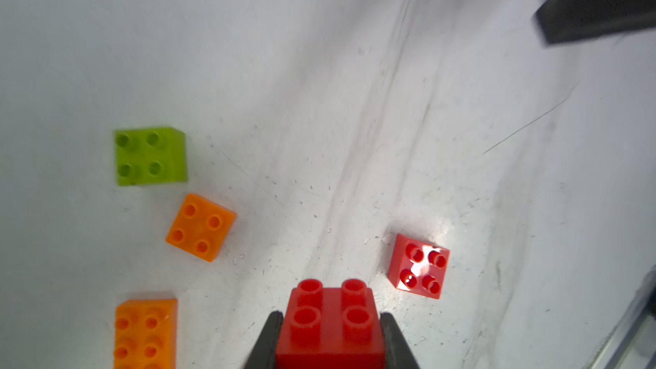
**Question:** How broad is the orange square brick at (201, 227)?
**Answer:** 0.030 meters

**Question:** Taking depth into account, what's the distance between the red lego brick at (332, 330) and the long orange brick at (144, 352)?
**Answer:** 0.145 meters

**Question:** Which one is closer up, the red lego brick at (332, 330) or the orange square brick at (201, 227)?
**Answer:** the red lego brick

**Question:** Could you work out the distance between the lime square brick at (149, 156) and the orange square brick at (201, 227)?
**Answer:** 0.047 meters

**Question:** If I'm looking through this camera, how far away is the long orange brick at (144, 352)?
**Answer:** 0.152 meters

